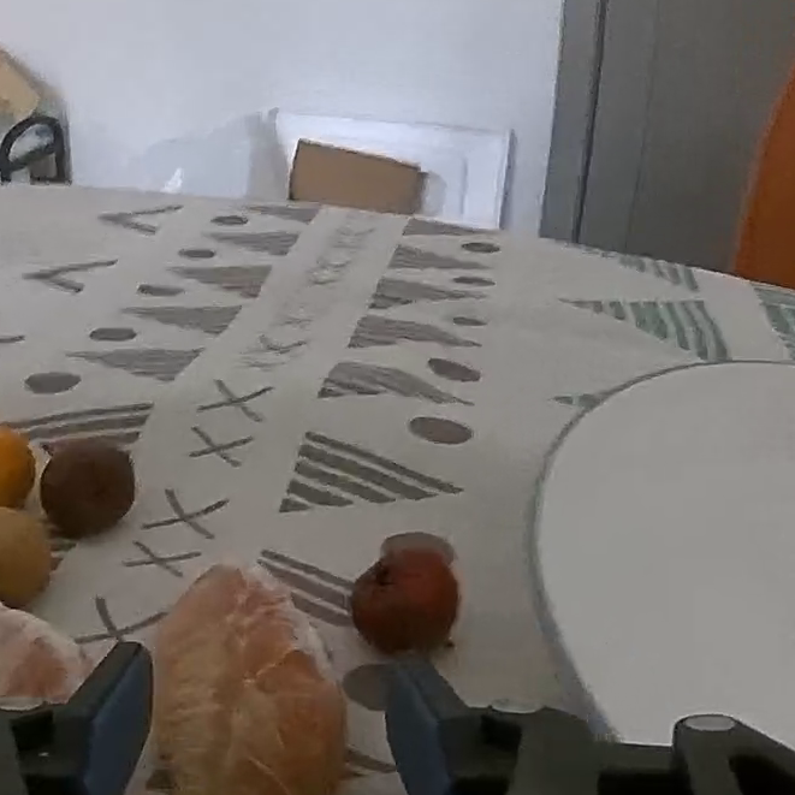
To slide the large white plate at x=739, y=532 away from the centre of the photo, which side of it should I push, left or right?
Left.

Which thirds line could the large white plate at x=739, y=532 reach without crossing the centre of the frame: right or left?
Right.

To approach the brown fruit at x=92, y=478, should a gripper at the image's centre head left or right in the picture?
Left.

